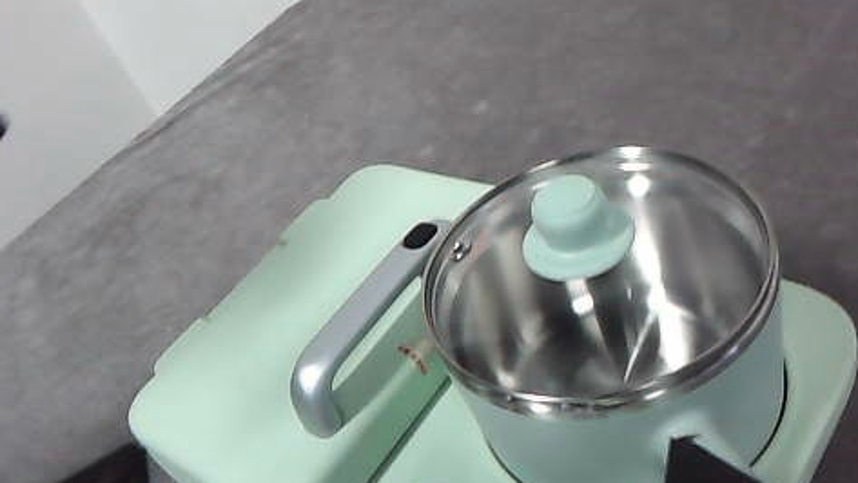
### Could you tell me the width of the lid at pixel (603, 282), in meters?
0.152 meters

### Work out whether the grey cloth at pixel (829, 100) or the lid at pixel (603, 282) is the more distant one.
the grey cloth

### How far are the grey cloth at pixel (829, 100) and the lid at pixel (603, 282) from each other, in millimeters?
363 millimeters

